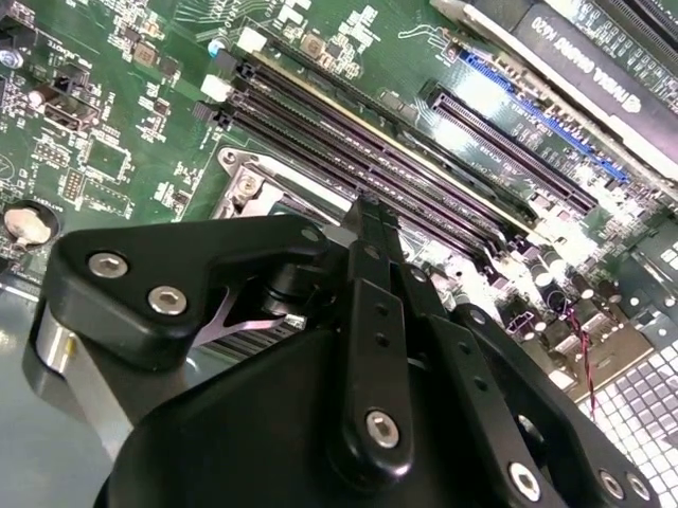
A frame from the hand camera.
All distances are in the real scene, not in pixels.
range the point at (426,163) to the point at (320,454):
5 in
more distant of the point at (653,275) / the point at (298,389):
the point at (653,275)
distance from the point at (309,186) to the point at (191,124):
2 in
farther from viewpoint the point at (624,351) vs the point at (320,454):
the point at (624,351)
the point at (653,275) to the point at (298,389) straight line:
8 in
